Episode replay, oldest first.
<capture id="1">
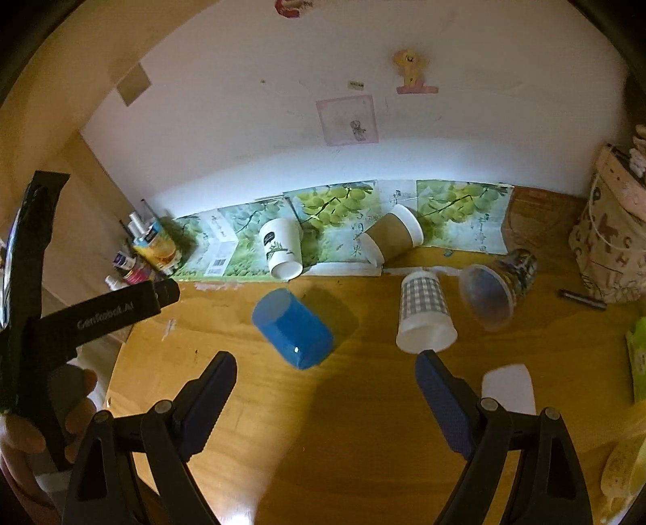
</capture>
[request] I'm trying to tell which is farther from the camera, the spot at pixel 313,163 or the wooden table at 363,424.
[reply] the spot at pixel 313,163
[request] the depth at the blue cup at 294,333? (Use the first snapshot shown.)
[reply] 296 mm
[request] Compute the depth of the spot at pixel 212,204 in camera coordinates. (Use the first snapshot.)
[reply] 435 mm
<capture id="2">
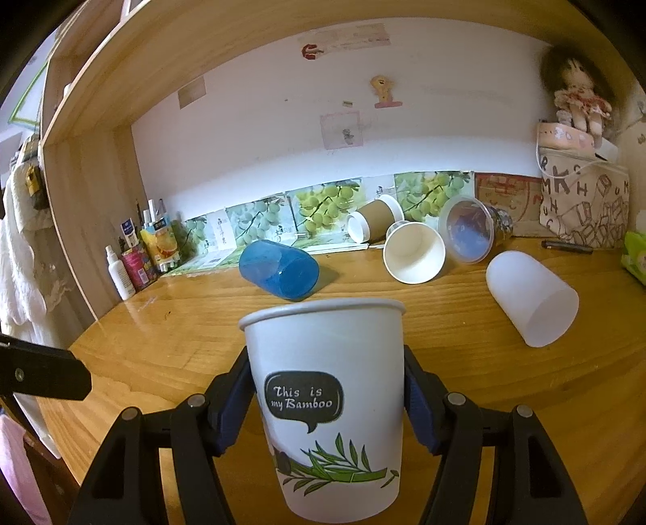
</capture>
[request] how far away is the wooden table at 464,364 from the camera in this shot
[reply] 165 mm
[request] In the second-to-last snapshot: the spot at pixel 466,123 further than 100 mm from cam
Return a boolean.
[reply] true
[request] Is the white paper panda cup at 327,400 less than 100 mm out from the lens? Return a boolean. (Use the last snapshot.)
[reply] true
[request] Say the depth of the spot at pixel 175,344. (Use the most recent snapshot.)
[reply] 262 mm
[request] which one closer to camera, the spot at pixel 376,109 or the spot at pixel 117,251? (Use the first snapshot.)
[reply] the spot at pixel 376,109
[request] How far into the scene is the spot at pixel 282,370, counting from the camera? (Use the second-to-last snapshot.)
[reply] 327 mm
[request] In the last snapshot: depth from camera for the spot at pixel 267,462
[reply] 128 mm
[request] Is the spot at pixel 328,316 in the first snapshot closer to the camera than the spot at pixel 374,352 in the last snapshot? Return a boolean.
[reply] false
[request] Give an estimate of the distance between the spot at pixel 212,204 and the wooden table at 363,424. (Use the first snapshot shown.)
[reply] 457 mm
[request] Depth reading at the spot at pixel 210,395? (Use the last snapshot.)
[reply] 76 mm
